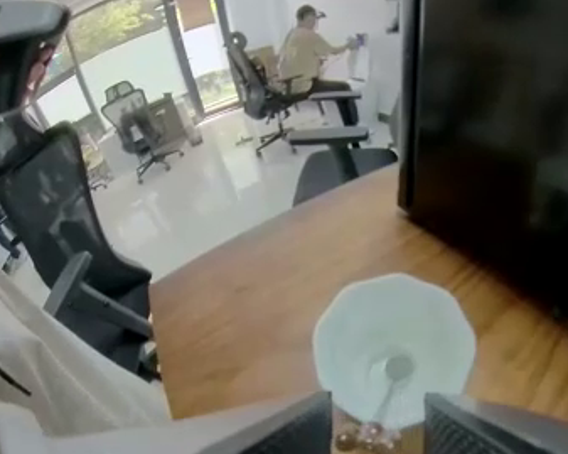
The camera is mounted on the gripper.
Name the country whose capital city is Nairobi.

Nairobi is the capital of Kenya.

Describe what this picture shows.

A gripper is over a wooden table with a pale, many-sided dish-like object on it, in a bright office with several black chairs and a seated person wearing a cap in the background.

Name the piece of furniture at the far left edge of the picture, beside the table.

It is a black office chair with a mesh back.

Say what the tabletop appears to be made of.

The tabletop appears to be made of wood.

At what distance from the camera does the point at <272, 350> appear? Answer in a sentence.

I'd estimate 24.8 cm.

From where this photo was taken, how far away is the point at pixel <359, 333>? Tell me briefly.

Estimated at 16.7 cm.

